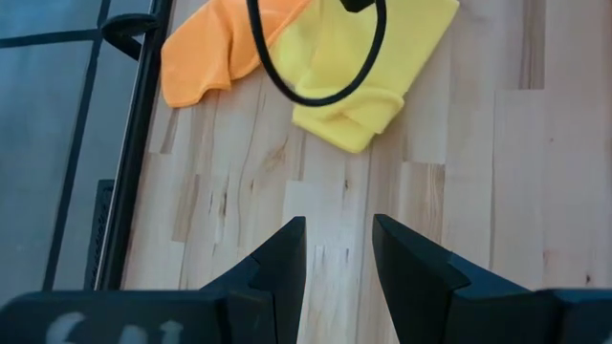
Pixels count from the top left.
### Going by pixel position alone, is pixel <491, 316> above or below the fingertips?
Below

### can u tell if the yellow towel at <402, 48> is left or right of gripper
Right

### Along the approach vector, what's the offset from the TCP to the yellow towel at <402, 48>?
10.2 in

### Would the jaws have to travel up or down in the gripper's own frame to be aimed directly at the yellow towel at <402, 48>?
Up

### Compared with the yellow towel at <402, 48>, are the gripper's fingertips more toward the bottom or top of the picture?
Bottom

